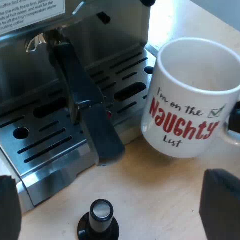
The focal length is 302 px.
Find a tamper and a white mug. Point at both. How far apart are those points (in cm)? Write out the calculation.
Tamper: at (99, 220), depth ~ 30.5 cm
White mug: at (193, 100), depth ~ 28.0 cm
Offset across the image ~ 14.6 cm
Depth offset = 30.5 - 28.0 = 2.5 cm
Total distance = sqrt(offset across the image**2 + depth offset**2) = sqrt(14.6**2 + 2.5**2) = 14.8 cm
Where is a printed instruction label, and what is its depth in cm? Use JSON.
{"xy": [18, 17], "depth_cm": 20.7}
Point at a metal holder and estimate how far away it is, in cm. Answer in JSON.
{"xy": [88, 105], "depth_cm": 22.7}
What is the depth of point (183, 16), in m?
0.677
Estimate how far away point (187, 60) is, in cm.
33.6
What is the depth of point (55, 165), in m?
0.355
